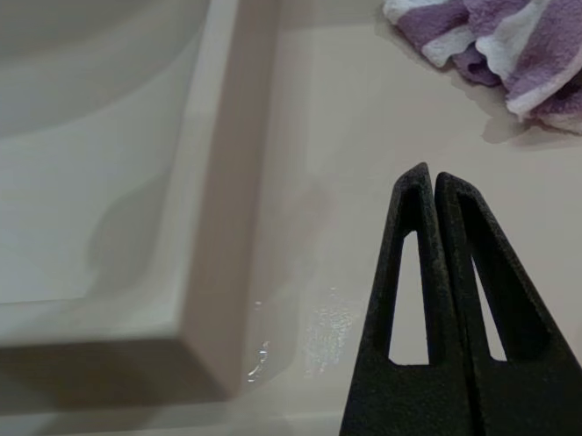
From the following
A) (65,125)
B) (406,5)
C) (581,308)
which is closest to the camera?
(581,308)

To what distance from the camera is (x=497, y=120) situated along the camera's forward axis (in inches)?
10.57

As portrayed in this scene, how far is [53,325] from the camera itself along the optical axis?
0.663 ft

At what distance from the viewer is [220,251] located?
23.4cm

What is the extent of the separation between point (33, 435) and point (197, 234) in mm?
99

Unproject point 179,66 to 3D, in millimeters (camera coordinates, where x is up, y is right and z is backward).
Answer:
(93, -66, -364)

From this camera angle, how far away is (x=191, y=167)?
0.238 metres

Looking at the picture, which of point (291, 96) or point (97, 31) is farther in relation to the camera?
point (97, 31)

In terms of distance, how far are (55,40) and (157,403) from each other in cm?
31.2

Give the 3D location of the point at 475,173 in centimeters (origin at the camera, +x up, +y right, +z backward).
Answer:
(2.1, 8.7, -25.5)

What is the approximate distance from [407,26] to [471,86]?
0.155 feet

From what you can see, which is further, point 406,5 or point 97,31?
point 97,31

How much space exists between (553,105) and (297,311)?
0.152 meters

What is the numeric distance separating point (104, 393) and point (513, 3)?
0.789 feet

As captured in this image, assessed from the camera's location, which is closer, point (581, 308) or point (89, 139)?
point (581, 308)

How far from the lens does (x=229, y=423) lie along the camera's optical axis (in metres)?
0.218

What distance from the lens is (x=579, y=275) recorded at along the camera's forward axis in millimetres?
213

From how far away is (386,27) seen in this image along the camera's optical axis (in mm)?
323

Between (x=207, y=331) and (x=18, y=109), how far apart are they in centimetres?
29.2

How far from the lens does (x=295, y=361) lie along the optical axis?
225 mm

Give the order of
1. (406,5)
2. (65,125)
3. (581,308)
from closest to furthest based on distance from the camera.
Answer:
1. (581,308)
2. (406,5)
3. (65,125)

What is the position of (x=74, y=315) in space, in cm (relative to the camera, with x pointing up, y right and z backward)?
(-3.2, -6.9, -20.2)

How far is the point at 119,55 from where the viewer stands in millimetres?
409
